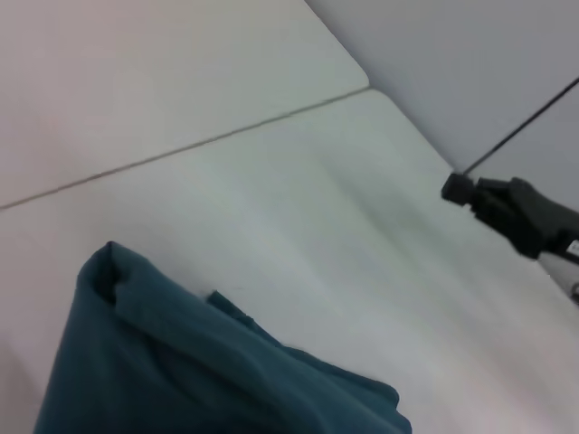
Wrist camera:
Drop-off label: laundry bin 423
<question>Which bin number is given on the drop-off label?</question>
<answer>The label gives bin number 423.</answer>
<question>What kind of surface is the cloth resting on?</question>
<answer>It is resting on a smooth, whitish tabletop.</answer>
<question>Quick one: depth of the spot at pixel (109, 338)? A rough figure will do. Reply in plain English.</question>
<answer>The camera sees the spot at pixel (109, 338) at a depth of 367 mm.</answer>
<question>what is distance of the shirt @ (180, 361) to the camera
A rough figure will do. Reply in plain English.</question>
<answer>The distance between the lens and the shirt @ (180, 361) is 376 mm.</answer>
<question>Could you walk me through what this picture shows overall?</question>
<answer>A piece of dark teal fabric lies on a pale, smooth tabletop that has a thin seam running across it. At the right edge there is a blurry black object with a thin dark rod or cable coming from it. A plain grey area shows beyond the table's edge at the upper right.</answer>
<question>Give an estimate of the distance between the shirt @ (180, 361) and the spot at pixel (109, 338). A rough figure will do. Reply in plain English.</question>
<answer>The direct distance between the shirt @ (180, 361) and the spot at pixel (109, 338) works out to 49 mm.</answer>
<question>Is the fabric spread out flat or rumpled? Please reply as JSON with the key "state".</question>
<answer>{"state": "rumpled"}</answer>
